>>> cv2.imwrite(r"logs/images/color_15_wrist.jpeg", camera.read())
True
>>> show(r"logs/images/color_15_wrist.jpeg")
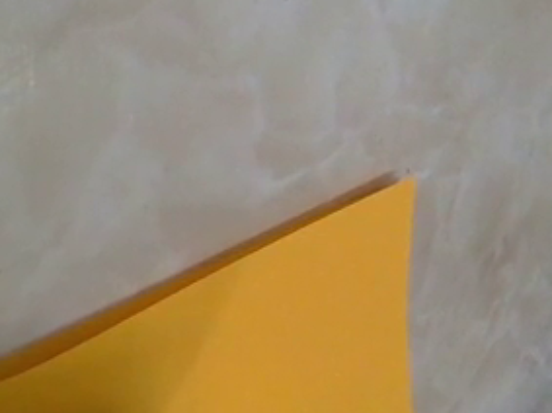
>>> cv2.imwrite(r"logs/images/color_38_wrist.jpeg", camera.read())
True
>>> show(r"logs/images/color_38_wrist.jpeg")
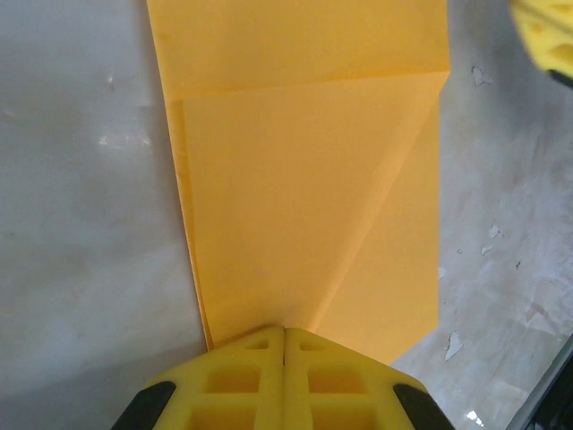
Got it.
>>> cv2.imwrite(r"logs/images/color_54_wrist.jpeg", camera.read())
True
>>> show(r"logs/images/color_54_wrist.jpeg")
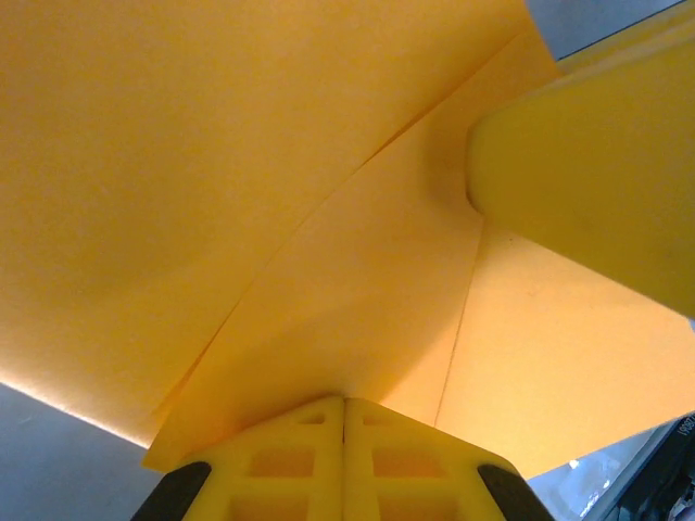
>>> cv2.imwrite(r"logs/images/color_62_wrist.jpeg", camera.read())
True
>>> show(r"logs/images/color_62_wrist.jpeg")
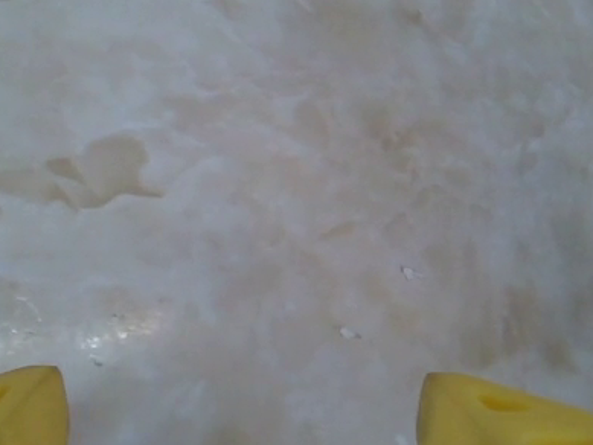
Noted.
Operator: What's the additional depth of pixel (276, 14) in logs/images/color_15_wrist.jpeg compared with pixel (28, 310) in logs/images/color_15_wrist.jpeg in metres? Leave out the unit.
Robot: 0.025
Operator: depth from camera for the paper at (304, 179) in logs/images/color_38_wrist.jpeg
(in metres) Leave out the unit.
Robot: 0.088
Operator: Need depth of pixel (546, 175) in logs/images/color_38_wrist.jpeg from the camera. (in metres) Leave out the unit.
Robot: 0.197
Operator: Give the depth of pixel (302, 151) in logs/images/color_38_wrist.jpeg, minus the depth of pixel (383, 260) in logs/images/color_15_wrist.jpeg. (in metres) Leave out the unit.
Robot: -0.057
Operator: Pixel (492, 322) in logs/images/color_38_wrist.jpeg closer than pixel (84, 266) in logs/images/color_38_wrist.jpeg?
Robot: No.
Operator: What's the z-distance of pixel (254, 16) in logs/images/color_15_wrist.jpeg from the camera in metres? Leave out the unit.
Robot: 0.098
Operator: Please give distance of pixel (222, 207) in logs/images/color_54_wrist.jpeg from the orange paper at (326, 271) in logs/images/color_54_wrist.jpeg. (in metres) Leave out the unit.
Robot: 0.023
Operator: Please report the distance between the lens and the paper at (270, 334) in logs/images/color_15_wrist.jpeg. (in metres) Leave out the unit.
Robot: 0.116
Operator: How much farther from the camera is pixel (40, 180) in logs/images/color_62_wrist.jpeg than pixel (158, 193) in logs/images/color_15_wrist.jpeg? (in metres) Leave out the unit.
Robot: 0.115
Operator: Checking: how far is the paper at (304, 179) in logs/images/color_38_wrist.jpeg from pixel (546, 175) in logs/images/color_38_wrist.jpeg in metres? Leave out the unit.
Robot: 0.181
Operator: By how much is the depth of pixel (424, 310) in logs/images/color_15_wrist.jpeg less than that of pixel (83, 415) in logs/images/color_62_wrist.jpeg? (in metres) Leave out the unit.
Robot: 0.030
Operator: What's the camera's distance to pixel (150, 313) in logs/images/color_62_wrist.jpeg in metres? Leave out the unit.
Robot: 0.222
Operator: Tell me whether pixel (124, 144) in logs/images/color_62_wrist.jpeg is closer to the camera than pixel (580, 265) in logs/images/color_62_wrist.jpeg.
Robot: Yes.
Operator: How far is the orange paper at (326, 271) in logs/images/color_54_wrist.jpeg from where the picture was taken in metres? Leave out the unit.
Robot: 0.078
